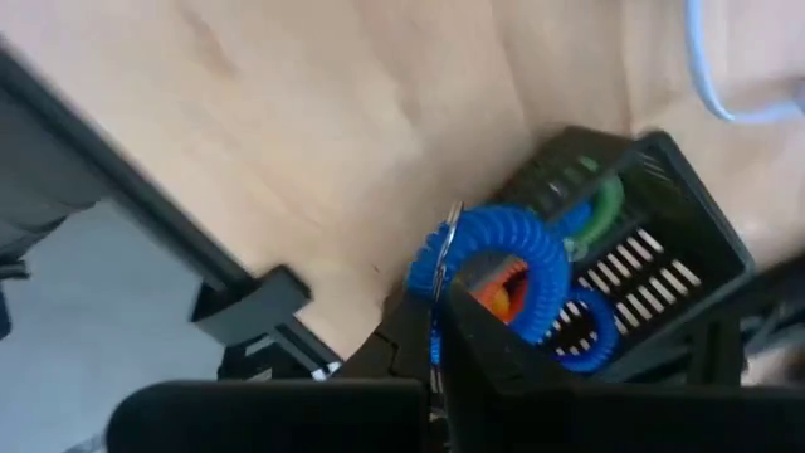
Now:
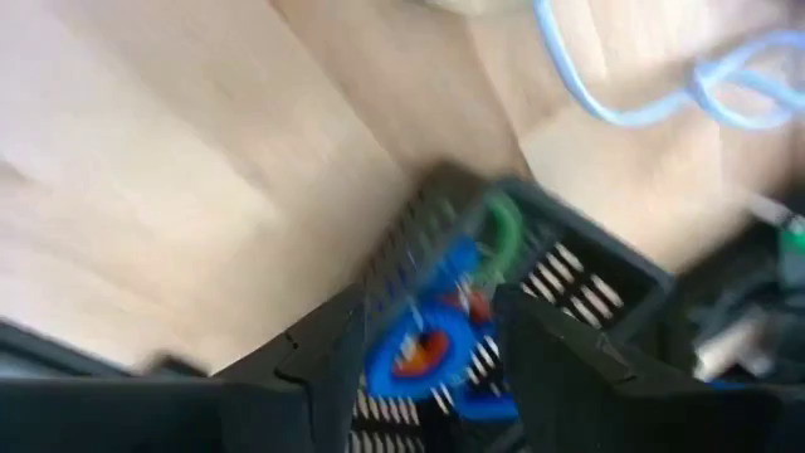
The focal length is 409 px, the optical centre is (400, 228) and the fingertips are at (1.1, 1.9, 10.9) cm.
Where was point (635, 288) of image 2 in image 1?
[719, 271]
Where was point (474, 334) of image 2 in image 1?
[567, 290]
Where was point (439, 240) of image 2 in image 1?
[581, 186]
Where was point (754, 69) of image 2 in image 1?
out of view
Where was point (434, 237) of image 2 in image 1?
[573, 183]
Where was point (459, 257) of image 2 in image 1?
[574, 212]
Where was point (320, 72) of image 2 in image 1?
[492, 27]
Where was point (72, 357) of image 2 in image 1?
[226, 262]
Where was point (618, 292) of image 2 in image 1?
[700, 270]
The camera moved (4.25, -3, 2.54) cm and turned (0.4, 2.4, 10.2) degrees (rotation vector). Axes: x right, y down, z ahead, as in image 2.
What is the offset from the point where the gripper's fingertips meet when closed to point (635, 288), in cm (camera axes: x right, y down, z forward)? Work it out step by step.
Same point in image 1: (719, 271)
Lens distortion: small
Corrected for the turn = (719, 271) rotated by (-0.4, -2.4, -10.2) degrees = (695, 219)
Parallax in y = 219 - 288 = -69 px
Pixels from centre = 219 - 228 = -9 px
Depth = (focal length × move down - pixels from centre × move ahead) / parallax = (409 × (-3) - (-9) × 2.54) / (-69) = (-1227 - (-22.86)) / (-69) = -1204.14 / (-69) = 17.5 cm
Right of the camera = (x - centre x) × depth / focal length = (635 - 400) × 17.5 / 409 = 10.1 cm
Down from the camera = (y - centre y) × depth / focal length = (288 - 228) × 17.5 / 409 = 2.6 cm
From the fingertips = (right, down, depth) - fingertips = (10.1, 2.6, 17.5) - (1.1, 1.9, 10.9) = (9.0, 0.7, 6.6) cm
Would the fingertips close on that exact spot? no
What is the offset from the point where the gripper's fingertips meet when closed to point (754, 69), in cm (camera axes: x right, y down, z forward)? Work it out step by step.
Same point in image 1: out of view, so can't triangulate
Estimated depth ≈ 18.1 cm
Right of the camera ≈ 15.9 cm
Down from the camera ≈ -7.1 cm
From the fingertips = (right, down, depth) - fingertips = (15.9, -7.1, 18.1) - (1.1, 1.9, 10.9) = (14.8, -9.0, 7.2) cm
Would the fingertips close on that exact spot? no
